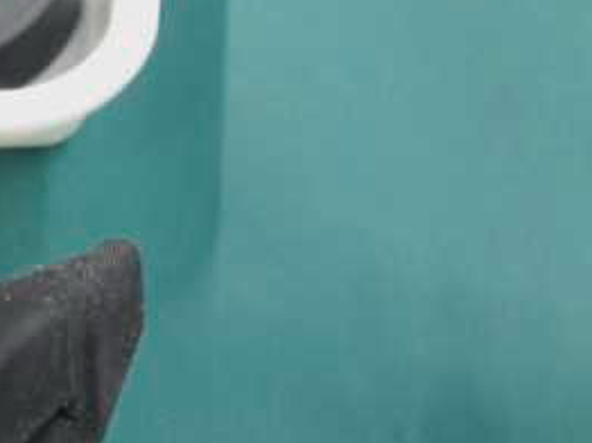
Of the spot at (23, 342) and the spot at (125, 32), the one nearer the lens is the spot at (23, 342).
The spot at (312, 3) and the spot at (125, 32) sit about 7.3 centimeters from each other.
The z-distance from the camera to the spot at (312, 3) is 38.6 centimeters.
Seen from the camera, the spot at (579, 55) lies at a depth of 37.2 centimeters.
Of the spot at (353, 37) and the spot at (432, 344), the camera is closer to the spot at (432, 344).
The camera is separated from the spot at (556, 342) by 32.5 centimeters.
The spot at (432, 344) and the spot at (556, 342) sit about 2.8 centimeters from each other.
